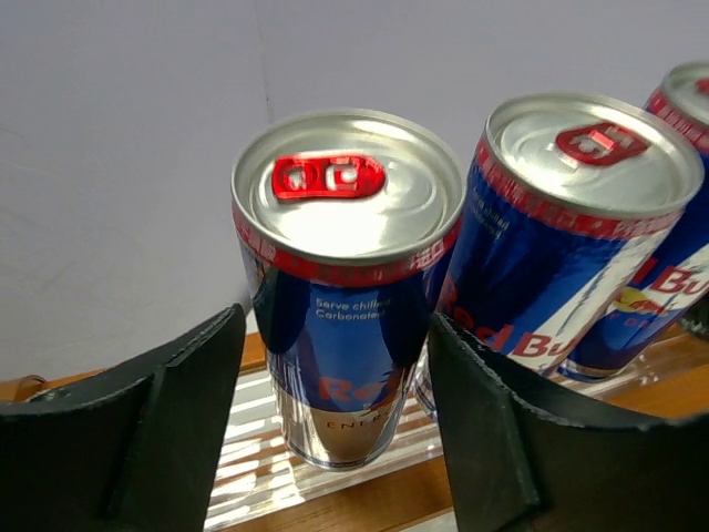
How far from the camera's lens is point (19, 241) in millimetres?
264

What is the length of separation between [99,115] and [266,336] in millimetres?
262

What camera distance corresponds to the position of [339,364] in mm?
112

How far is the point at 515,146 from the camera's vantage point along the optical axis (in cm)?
10.7

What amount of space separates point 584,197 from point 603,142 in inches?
0.93

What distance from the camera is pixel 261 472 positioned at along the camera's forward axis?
179 millimetres

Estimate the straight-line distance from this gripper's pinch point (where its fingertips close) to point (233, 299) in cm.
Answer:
44.4

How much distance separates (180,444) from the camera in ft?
0.318

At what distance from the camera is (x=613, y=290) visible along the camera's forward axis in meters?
0.116

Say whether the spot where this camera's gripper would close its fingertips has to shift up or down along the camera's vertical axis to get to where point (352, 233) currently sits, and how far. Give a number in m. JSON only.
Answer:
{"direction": "up", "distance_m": 0.025}

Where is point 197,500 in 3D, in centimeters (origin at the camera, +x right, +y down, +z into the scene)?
(-3.9, 5.9, 10.9)

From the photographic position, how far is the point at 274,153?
0.103 metres

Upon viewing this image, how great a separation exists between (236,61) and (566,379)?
40.6 centimetres

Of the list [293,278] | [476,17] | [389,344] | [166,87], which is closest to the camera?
[293,278]

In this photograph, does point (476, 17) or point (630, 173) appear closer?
point (630, 173)

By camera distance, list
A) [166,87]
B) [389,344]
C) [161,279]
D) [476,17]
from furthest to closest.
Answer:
[161,279], [476,17], [166,87], [389,344]

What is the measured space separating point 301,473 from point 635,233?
15.0 centimetres

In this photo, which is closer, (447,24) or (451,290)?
(451,290)

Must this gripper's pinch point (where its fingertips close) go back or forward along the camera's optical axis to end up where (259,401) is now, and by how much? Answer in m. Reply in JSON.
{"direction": "forward", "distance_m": 0.052}

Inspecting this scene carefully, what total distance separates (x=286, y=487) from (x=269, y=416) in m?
0.033

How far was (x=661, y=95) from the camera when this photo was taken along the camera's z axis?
0.133 metres

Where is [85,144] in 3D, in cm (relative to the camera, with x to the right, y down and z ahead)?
(-18.0, -8.4, 29.0)

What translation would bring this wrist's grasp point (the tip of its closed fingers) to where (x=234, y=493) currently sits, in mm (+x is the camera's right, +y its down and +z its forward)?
(-42, 73, 24)

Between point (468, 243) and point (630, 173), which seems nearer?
point (630, 173)

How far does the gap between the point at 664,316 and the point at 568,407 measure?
12.6 cm

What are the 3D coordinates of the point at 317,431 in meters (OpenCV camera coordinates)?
(-0.012, 0.056, 0.148)

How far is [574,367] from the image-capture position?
20.3 cm
